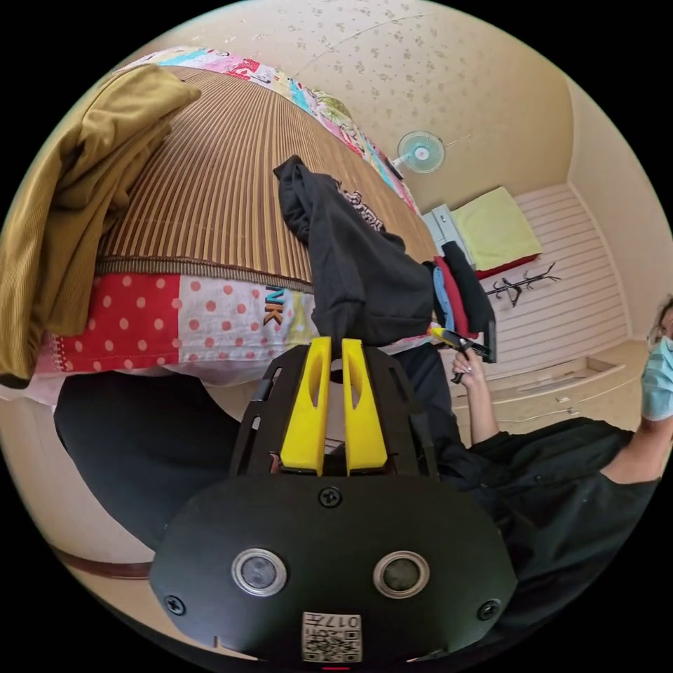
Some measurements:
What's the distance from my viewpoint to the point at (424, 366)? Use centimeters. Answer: 74.5 cm
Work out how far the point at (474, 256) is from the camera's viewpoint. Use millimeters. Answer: 2374 mm
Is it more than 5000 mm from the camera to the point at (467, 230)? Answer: no
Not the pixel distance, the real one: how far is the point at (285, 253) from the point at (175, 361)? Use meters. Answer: 0.214 m
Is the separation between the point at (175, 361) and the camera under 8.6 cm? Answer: no
